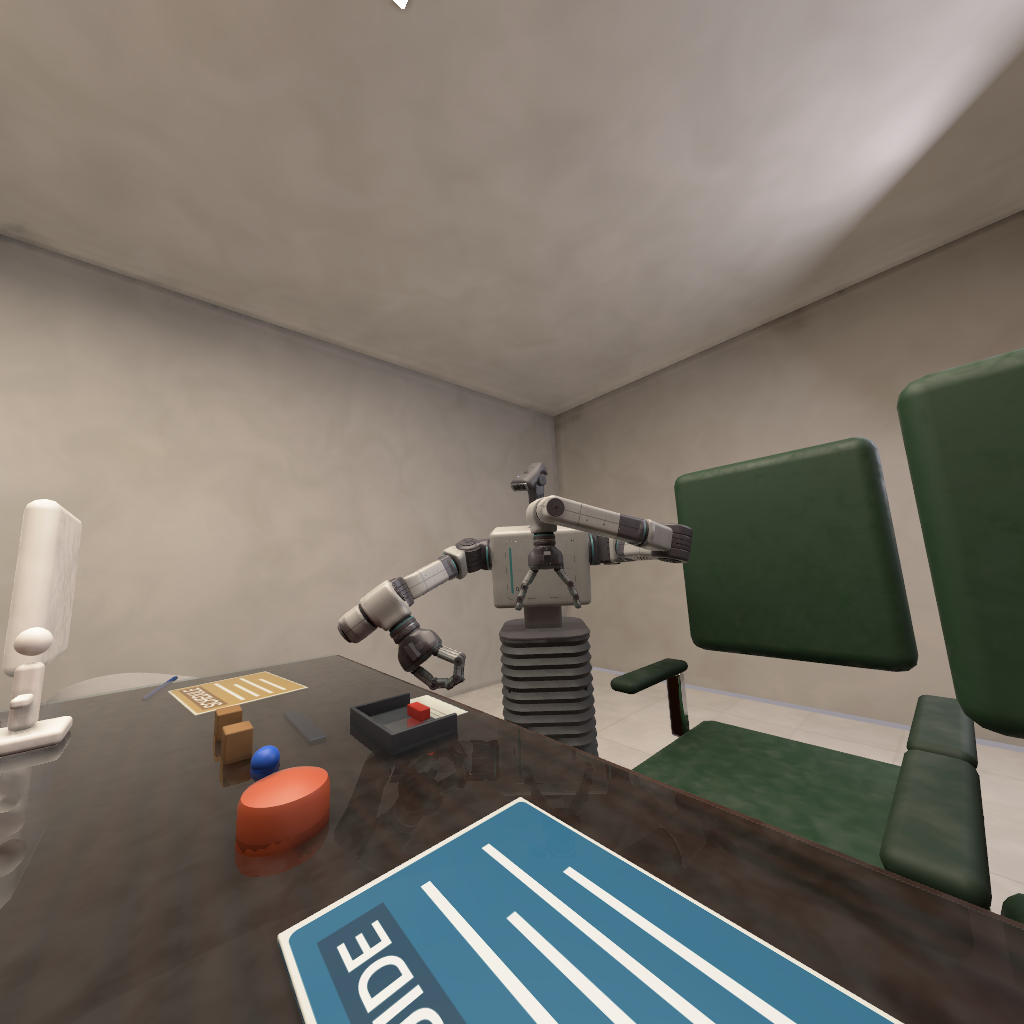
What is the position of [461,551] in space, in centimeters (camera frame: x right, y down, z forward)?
(-17.7, 13.9, 136.4)

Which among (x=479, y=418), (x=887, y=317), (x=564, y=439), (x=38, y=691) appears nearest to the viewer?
(x=38, y=691)

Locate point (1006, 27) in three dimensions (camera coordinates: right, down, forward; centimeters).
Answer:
(182.1, -178.5, 143.0)

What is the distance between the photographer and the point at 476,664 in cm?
361.8

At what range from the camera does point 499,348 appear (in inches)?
131.36

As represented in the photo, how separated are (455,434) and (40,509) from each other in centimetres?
287.8

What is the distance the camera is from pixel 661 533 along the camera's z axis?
1.013 m

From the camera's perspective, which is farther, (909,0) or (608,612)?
(608,612)

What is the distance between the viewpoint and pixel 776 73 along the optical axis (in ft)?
5.031

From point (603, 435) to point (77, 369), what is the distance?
13.275 feet

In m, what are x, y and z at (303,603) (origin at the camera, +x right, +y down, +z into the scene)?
(-1.476, 0.648, 2.748)

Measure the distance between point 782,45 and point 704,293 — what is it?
1384 millimetres

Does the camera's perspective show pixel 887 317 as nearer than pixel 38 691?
No

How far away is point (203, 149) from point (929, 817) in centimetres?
296.7

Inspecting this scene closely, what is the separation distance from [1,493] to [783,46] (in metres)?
3.957

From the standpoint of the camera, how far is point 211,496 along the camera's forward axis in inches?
98.04

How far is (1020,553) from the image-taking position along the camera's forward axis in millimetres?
579

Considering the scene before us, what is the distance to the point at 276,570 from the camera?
2.668m

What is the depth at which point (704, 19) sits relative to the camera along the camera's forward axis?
1.371 metres

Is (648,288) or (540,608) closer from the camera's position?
(540,608)

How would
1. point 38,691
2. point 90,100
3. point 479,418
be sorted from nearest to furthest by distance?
point 38,691
point 90,100
point 479,418

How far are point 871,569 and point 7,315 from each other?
3.875 metres

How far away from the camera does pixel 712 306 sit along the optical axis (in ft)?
9.578
